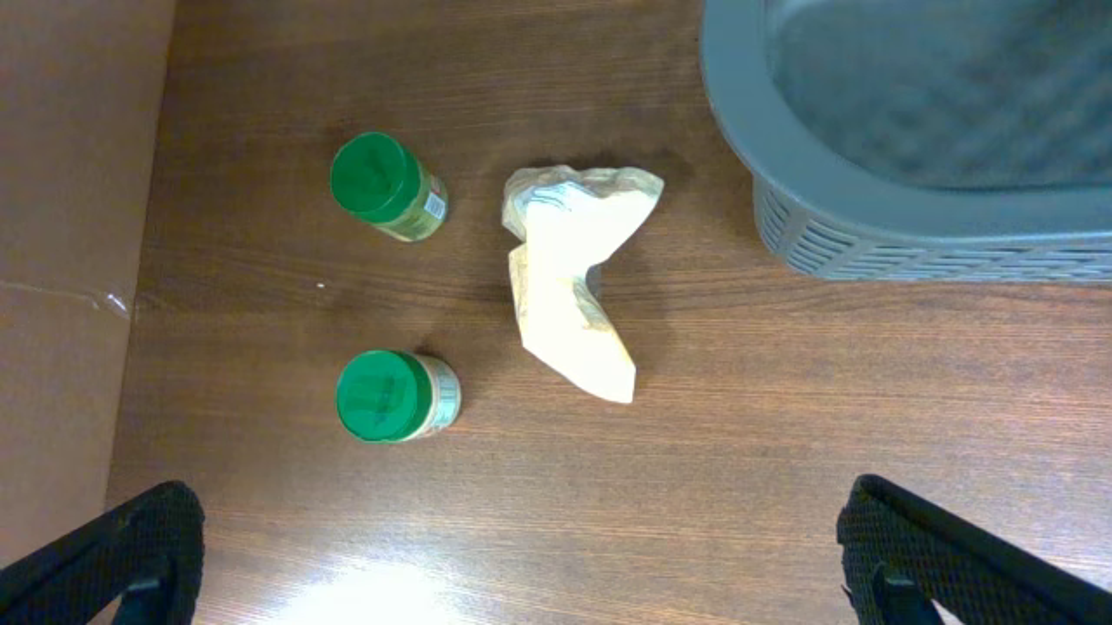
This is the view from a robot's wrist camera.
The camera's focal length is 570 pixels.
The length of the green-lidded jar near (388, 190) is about 3.9 inches.
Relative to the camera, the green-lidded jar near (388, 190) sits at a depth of 16.7 inches.
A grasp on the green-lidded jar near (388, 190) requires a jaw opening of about 2.4 inches.
